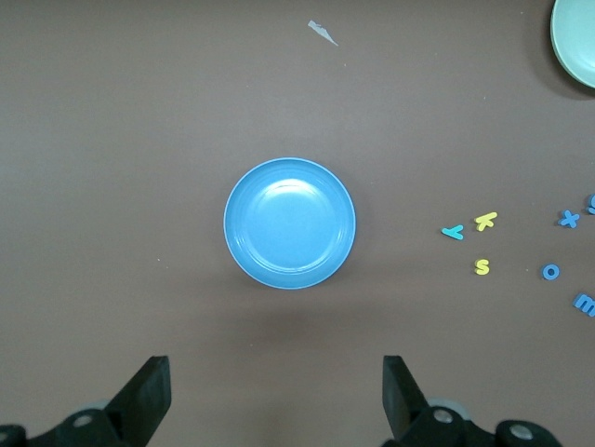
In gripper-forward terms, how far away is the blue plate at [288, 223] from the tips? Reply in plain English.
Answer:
Around 15.6 in forward.
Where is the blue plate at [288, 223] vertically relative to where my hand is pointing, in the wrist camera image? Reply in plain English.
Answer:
Roughly 1.3 in up.
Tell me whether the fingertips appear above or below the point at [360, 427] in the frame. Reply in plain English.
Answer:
The fingertips appear above the point at [360, 427] in the frame.
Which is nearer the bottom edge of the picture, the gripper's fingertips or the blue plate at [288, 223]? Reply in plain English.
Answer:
The gripper's fingertips are nearer the bottom of the picture than the blue plate at [288, 223].
